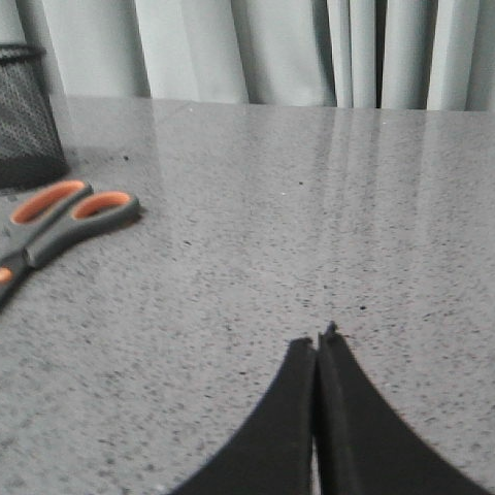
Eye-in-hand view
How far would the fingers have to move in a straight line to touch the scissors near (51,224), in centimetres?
27.3 cm
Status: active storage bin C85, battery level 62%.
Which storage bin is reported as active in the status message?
The active storage bin is C85.
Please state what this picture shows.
The picture shows a pair of scissors with grey and orange handles lying on a speckled surface near a dark mesh container, with a dark pointed gripper part in the foreground.
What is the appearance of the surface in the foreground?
The surface is light grey with a speckled pattern.
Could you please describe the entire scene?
A speckled grey surface fills most of the view, with scissors and a dark mesh container on the left side. Pale vertical folds or panels stand along the back. A dark, pointed part, apparently belonging to the gripper, extends upward from the bottom edge.
